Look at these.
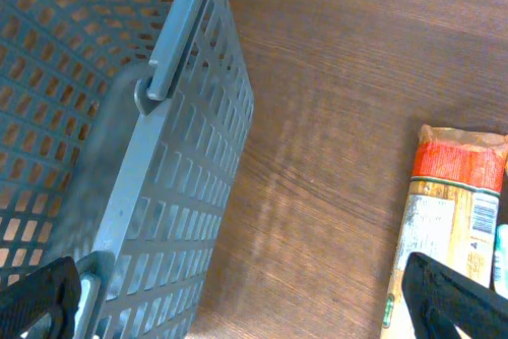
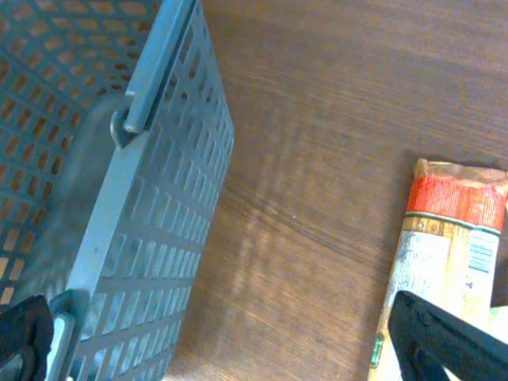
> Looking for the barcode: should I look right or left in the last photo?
Right
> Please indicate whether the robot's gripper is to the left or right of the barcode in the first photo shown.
Left
